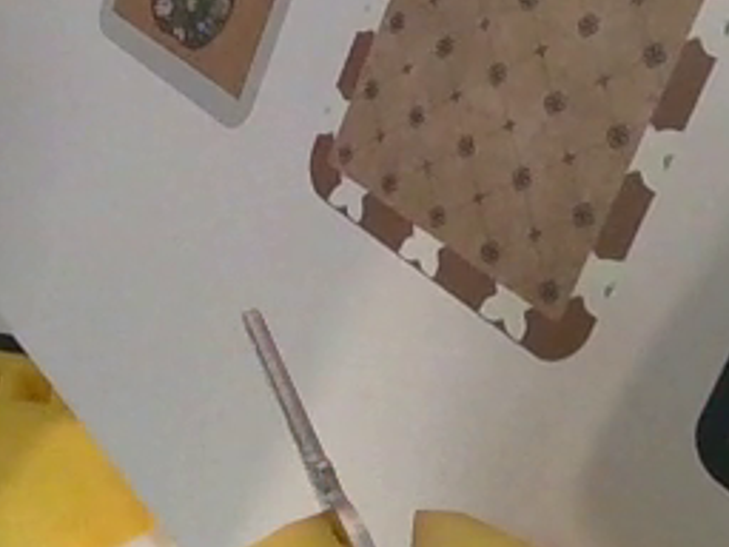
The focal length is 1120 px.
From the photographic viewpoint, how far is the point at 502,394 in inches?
3.94

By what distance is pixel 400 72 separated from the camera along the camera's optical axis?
0.362ft

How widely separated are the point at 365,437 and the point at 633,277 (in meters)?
0.033

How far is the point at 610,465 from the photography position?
0.093 meters

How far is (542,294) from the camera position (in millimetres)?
97

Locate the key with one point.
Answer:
(306,445)

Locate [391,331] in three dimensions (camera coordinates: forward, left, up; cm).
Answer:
(11.0, -0.3, -0.5)

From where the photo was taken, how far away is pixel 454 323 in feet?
0.342

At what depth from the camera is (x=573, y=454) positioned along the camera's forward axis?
0.095m

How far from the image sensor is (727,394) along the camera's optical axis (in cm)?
8.6

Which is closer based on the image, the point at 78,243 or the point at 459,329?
the point at 459,329

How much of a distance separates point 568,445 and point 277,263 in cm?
4.0

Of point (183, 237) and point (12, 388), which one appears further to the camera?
point (12, 388)

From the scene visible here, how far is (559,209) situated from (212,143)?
50 millimetres

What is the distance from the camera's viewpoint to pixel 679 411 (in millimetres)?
89

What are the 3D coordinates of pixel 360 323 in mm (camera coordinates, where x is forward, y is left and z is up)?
(113, 0, -5)

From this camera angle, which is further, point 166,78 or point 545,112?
point 166,78

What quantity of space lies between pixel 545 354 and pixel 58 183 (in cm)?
8.6
